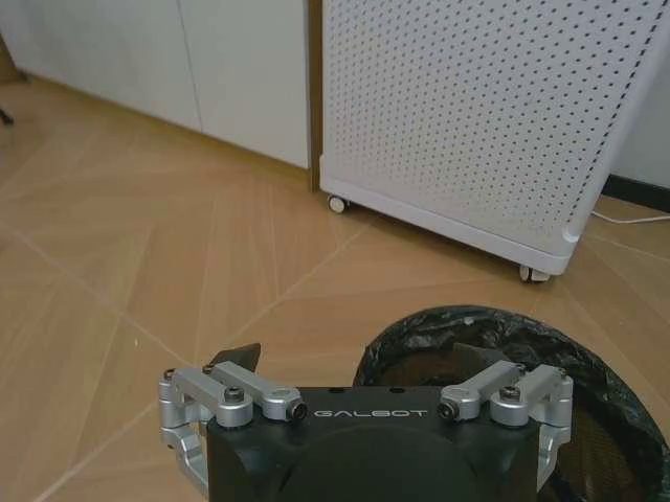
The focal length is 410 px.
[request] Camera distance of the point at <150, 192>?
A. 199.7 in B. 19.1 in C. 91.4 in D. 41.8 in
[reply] D
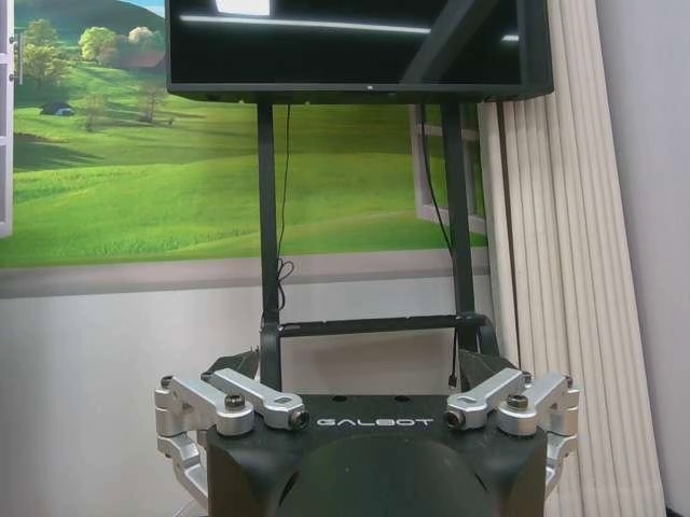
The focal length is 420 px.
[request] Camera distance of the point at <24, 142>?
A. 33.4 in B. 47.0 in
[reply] B
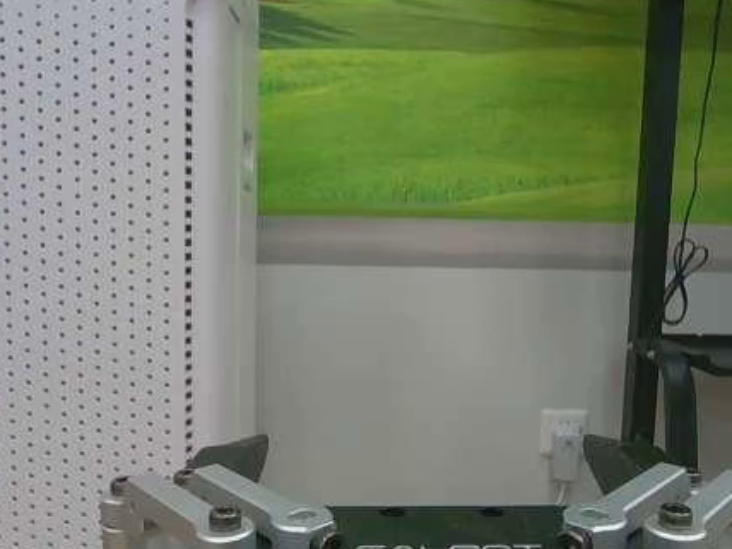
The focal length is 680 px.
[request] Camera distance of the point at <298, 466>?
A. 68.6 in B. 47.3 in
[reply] B
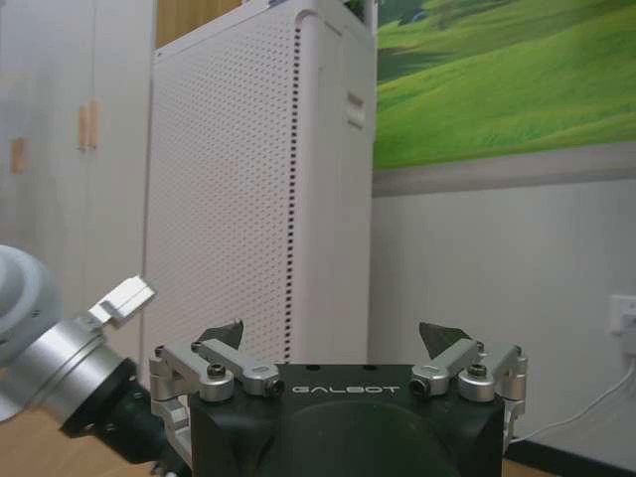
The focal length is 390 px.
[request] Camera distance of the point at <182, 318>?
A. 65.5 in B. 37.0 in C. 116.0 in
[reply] B
